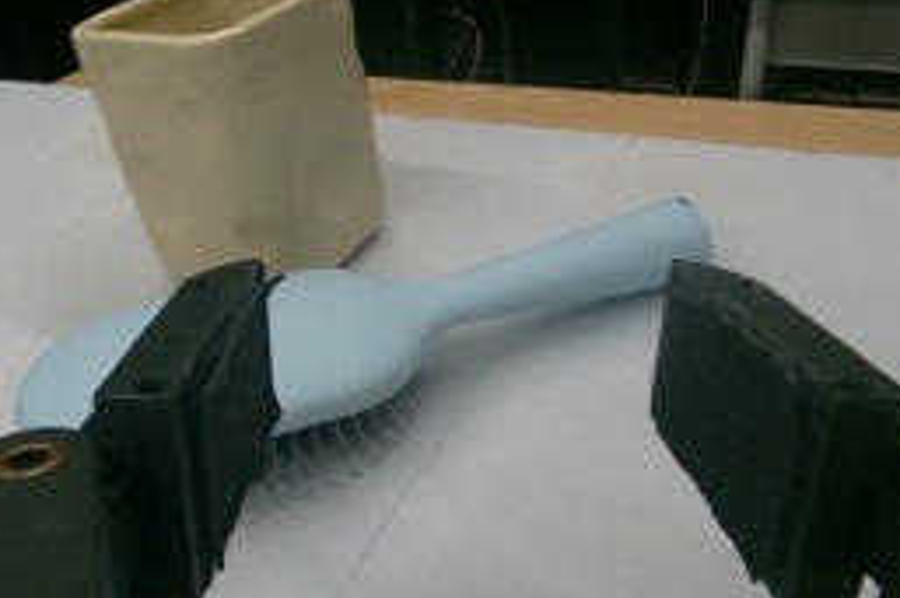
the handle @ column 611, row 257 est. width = 2 centimetres
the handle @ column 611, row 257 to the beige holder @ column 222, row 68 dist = 14 centimetres
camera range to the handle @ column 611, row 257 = 25 centimetres
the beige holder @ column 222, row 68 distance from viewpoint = 24 centimetres
